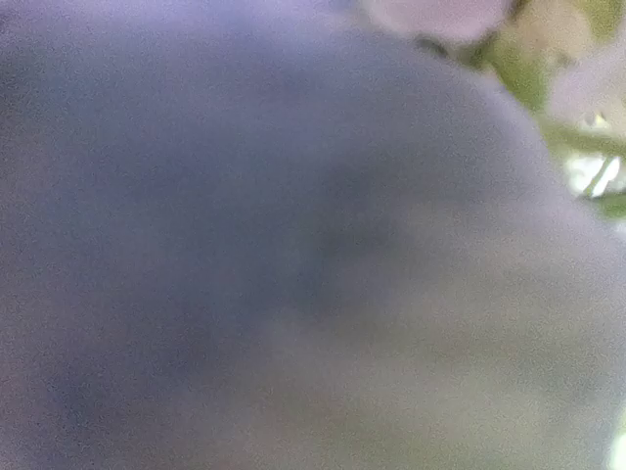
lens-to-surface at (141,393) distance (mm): 43
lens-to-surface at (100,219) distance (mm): 47
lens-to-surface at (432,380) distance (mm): 49
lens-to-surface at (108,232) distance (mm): 47
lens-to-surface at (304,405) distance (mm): 48
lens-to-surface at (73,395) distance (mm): 38
